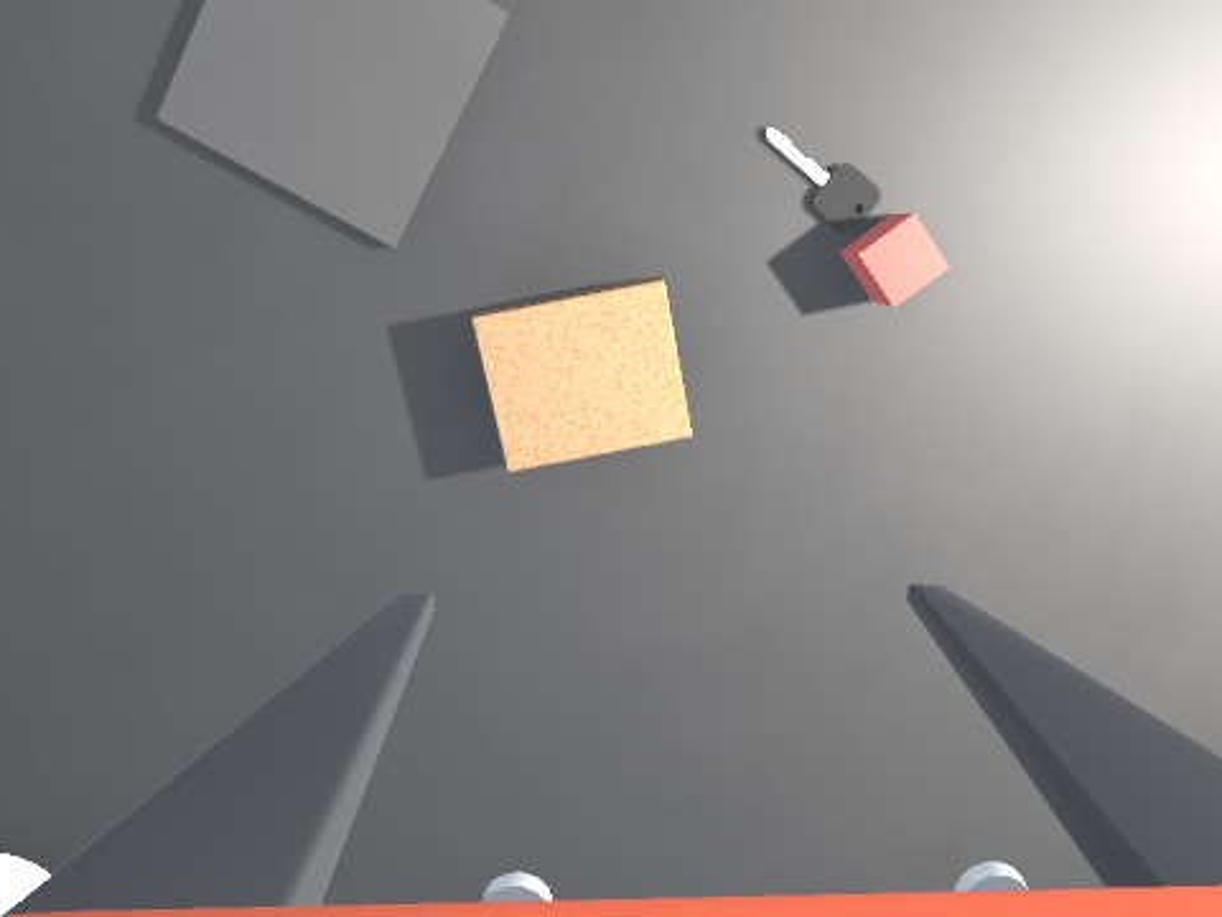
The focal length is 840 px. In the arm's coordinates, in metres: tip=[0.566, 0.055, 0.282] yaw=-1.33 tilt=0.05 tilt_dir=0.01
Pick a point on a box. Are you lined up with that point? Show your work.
Box: pixel (584, 373)
Going straight down, the gripper lands at: (625, 370)
Gap right in the picture: about -0.018 m
Gap up in the picture: about -0.001 m
Picture right, in the arm's axes = (cos(yaw), sin(yaw)) = (cos(-1.33), sin(-1.33)) = (0.238, -0.971)
Picture up, in the arm's axes = (-sin(yaw), cos(yaw)) = (0.971, 0.238)
Move = gap right * picture right + gap up * picture up = -0.018 * (0.238, -0.971) + (-0.001) * (0.971, 0.238) = (-0.005, 0.017) m
Goal = tip + move = (0.566, 0.055) + (-0.005, 0.017) = (0.561, 0.072) m
Distance to move = sqrt((-0.005)^2 + 0.017^2) = 0.018 m
Lined up (within 0.02 m)? 0.018 < 0.02, so yes
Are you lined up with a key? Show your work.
Key: pixel (833, 187)
Going straight down, the gripper lands at: (625, 370)
Gap right in the picture: about 0.090 m
Gap up in the picture: about 0.075 m
Picture right, in the arm's axes = (cos(yaw), sin(yaw)) = (cos(-1.33), sin(-1.33)) = (0.238, -0.971)
Picture up, in the arm's axes = (-sin(yaw), cos(yaw)) = (0.971, 0.238)
Move = gap right * picture right + gap up * picture up = 0.090 * (0.238, -0.971) + 0.075 * (0.971, 0.238) = (0.094, -0.070) m
Goal = tip + move = (0.566, 0.055) + (0.094, -0.070) = (0.660, -0.015) m
Distance to move = sqrt(0.094^2 + (-0.070)^2) = 0.117 m
Lined up (within 0.02 m)? 0.117 >= 0.02, so no
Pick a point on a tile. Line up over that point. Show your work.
Tile: pixel (334, 72)
Going straight down, the gripper lands at: (625, 370)
Gap right in the picture: about -0.115 m
Gap up in the picture: about 0.121 m
Picture right, in the arm's axes = (cos(yaw), sin(yaw)) = (cos(-1.33), sin(-1.33)) = (0.238, -0.971)
Picture up, in the arm's axes = (-sin(yaw), cos(yaw)) = (0.971, 0.238)
Move = gap right * picture right + gap up * picture up = -0.115 * (0.238, -0.971) + 0.121 * (0.971, 0.238) = (0.090, 0.140) m
Goal = tip + move = (0.566, 0.055) + (0.090, 0.140) = (0.656, 0.195) m
Distance to move = sqrt(0.090^2 + 0.140^2) = 0.166 m
Already lined up (within 0.02 m)? 0.166 >= 0.02, so no
